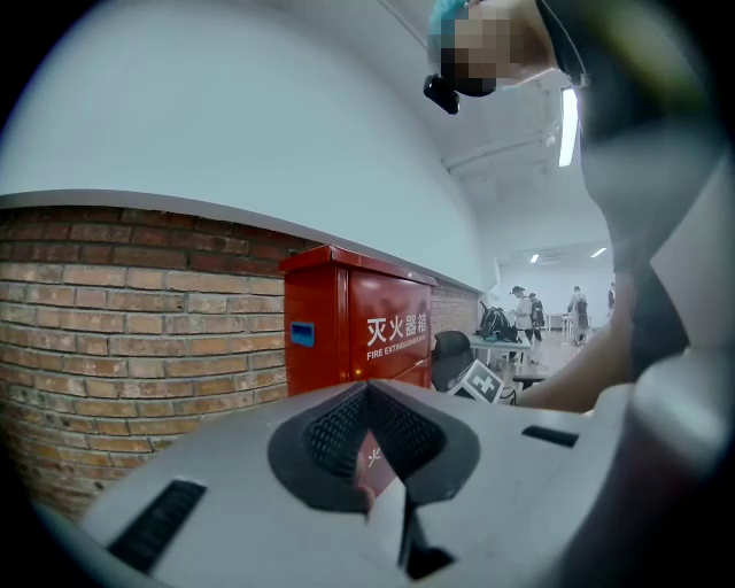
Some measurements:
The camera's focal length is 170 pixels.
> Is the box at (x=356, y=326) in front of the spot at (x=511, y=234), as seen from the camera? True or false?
true
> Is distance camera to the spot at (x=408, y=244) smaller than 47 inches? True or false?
true
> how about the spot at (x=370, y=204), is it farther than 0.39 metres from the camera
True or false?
true
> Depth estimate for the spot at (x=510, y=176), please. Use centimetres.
181.7 centimetres
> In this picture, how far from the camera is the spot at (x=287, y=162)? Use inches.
16.5 inches
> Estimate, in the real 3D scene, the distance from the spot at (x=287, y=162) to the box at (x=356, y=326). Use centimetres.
52.0 centimetres
